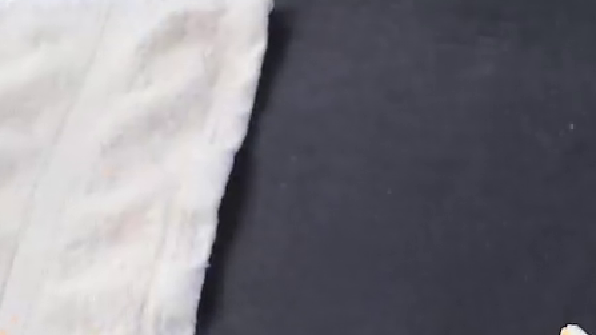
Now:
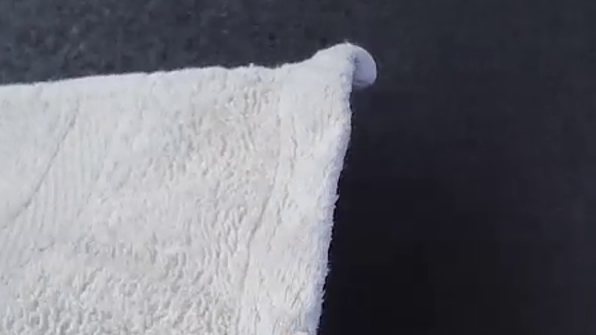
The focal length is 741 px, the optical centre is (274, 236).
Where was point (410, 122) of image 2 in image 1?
[275, 45]
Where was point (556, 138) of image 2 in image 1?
[361, 46]
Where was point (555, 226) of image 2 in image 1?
[360, 88]
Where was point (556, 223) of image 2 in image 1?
[361, 87]
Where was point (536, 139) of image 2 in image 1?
[349, 48]
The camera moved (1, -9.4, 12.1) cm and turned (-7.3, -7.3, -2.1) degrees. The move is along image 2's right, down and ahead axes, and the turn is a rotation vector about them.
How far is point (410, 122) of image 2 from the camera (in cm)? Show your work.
Same point in image 1: (275, 45)
Lens distortion: small
Corrected for the turn = (275, 45) rotated by (7.3, 7.3, 2.1) degrees = (381, -60)
Shift in y = -60 − 122 = -182 px
Pixels from centre = -60 − 236 = -296 px
Depth = (focal length × move down − pixels from centre × move ahead) ÷ shift = (741 × (-9.4) − (-296) × 12.1) ÷ (-182) = (-6965.4 − (-3581.6)) ÷ (-182) = -3383.8 ÷ (-182) = 18.6 cm
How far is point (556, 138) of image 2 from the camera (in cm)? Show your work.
Same point in image 1: (361, 46)
Lens distortion: too large to triangulate
Depth by eye ≈ 16.8 cm
